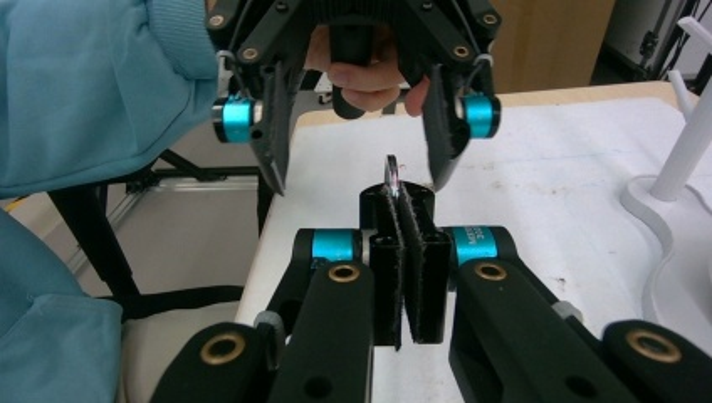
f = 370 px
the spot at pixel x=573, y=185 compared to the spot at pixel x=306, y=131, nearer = The spot at pixel x=573, y=185.
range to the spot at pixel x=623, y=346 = 5.2cm.
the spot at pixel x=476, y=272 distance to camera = 6.9cm.
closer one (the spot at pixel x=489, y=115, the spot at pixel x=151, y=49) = The spot at pixel x=489, y=115.
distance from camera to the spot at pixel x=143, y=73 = 28.3cm.
